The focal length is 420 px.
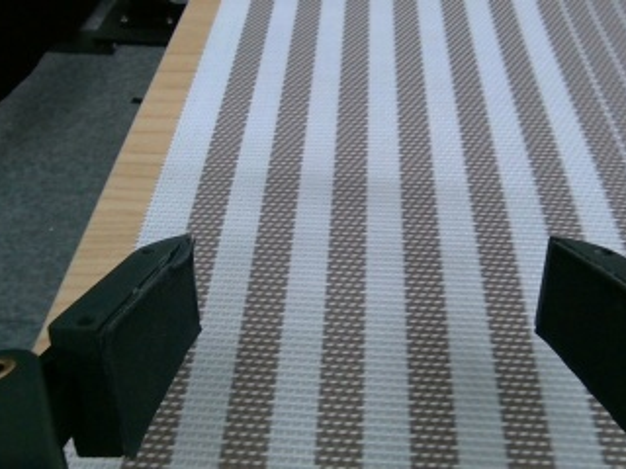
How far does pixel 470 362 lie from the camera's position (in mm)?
109

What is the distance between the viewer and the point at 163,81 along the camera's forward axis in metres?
0.17

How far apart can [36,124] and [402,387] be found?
122.2cm

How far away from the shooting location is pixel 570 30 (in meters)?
0.18

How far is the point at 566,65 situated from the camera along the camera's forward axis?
0.17 meters

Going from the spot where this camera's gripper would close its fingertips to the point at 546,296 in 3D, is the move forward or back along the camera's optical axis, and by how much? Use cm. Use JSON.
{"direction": "back", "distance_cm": 2.1}

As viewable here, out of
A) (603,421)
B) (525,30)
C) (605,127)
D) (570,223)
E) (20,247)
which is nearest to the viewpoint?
(603,421)

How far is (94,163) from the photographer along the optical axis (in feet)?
3.21

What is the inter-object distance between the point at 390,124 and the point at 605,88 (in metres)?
0.09

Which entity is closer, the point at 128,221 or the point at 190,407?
the point at 190,407

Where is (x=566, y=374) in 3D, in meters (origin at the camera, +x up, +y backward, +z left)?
(-0.036, -0.107, -0.066)

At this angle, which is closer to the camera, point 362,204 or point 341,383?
point 341,383

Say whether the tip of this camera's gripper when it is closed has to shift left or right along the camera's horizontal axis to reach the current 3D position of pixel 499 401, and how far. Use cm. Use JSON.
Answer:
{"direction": "right", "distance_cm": 3.2}

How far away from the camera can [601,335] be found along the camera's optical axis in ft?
0.25

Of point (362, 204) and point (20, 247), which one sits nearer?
point (362, 204)

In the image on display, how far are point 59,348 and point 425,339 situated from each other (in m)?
0.09

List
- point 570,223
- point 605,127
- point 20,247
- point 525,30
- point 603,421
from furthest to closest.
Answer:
1. point 20,247
2. point 525,30
3. point 605,127
4. point 570,223
5. point 603,421

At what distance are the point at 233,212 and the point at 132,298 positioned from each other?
0.228 feet

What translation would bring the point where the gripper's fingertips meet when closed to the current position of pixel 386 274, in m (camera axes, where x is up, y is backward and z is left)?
(-0.005, -0.012, -0.007)

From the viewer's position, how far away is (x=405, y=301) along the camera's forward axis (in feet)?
0.39

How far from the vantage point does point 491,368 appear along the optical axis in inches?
4.26

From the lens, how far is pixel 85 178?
95.2 cm

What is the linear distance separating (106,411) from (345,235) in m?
0.08

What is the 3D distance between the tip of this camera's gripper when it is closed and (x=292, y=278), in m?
0.03

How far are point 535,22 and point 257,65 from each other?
0.13 m

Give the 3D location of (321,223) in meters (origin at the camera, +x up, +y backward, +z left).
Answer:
(0.003, -0.134, -0.003)

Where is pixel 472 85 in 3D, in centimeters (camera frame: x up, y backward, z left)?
(6.0, -16.7, -6.4)
